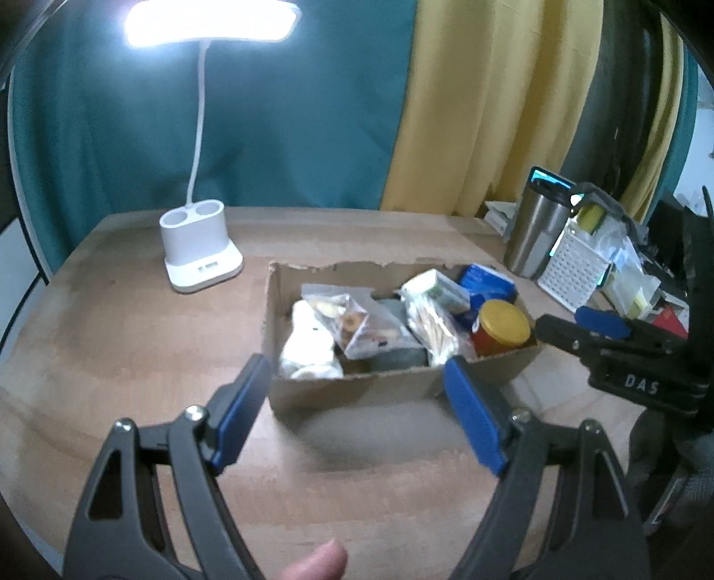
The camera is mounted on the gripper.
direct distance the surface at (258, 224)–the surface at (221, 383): 291 millimetres
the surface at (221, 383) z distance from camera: 216 millimetres
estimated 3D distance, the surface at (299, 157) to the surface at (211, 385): 379 millimetres
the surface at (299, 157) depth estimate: 424 millimetres
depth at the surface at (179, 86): 275 millimetres
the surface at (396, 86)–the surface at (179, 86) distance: 353 millimetres
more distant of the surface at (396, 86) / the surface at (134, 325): the surface at (396, 86)
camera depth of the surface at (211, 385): 212 millimetres
